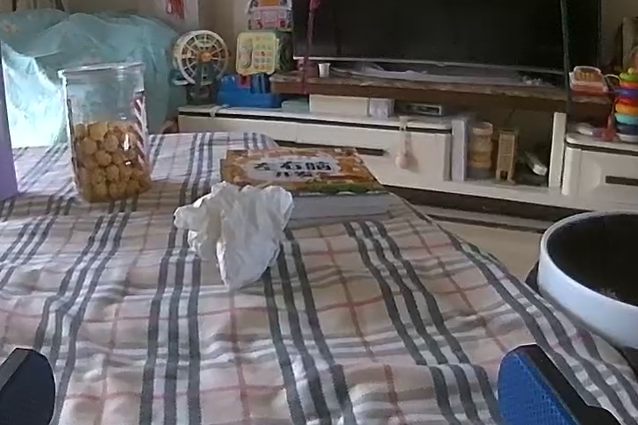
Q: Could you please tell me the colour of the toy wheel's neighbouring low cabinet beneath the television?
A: White
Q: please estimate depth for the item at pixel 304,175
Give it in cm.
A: 56.6
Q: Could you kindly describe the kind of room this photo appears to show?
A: It appears to be a living room with a television and children's toys in the background.
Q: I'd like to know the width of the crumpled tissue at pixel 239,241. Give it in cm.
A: 8.1
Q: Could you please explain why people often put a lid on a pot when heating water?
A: A lid keeps the heat and steam in, so the water boils sooner.
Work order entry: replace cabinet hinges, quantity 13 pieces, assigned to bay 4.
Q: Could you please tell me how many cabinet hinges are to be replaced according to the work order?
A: The work order calls for 13 cabinet hinges to be replaced.
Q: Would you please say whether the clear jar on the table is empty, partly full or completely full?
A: Partly full
